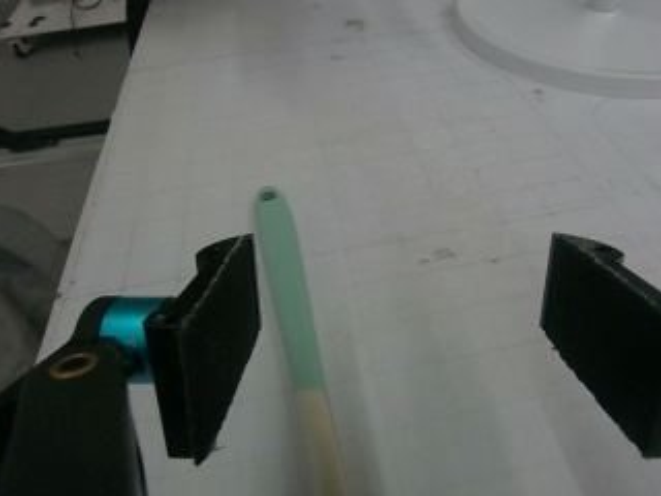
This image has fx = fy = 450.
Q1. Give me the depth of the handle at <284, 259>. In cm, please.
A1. 19.2

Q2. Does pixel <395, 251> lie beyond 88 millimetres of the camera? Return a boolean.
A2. true

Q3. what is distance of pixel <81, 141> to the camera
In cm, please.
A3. 140.8

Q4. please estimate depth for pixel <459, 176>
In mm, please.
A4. 218

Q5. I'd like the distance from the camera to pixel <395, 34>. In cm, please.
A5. 32.5

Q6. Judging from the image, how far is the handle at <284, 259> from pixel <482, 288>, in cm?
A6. 8.2

